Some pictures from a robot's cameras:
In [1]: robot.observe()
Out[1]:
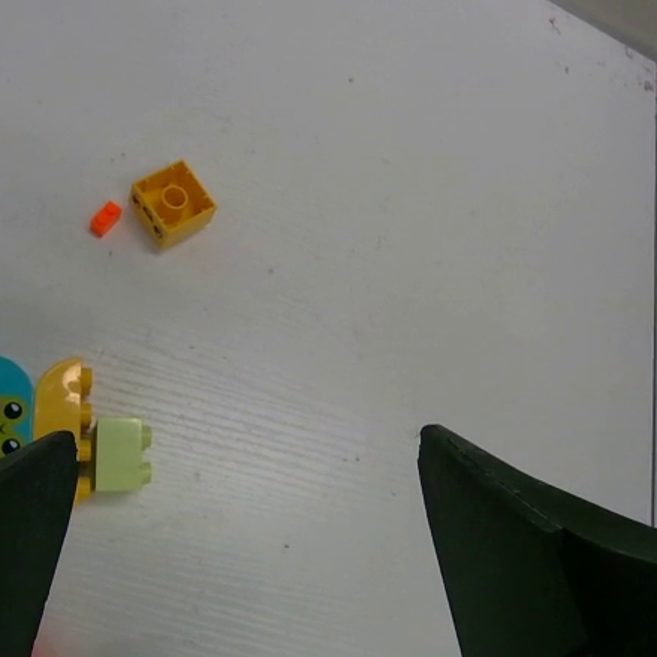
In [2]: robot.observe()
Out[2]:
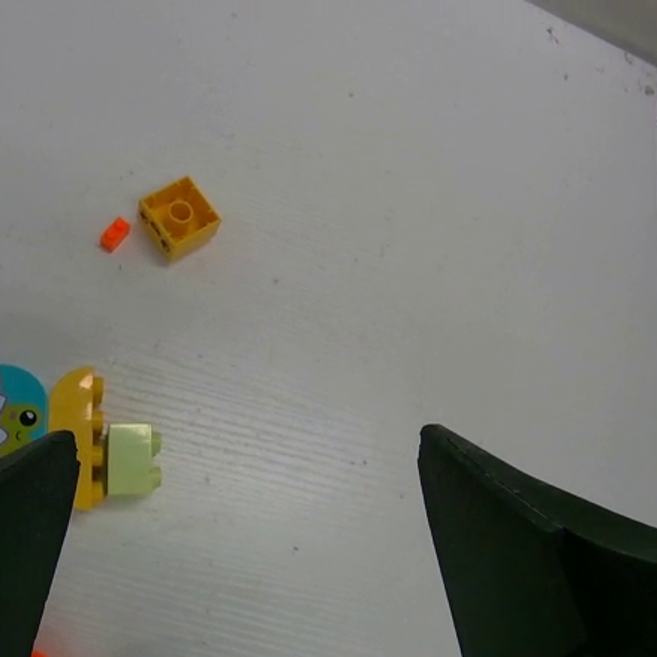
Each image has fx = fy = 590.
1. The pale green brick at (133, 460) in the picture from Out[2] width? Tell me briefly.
0.8 in wide.
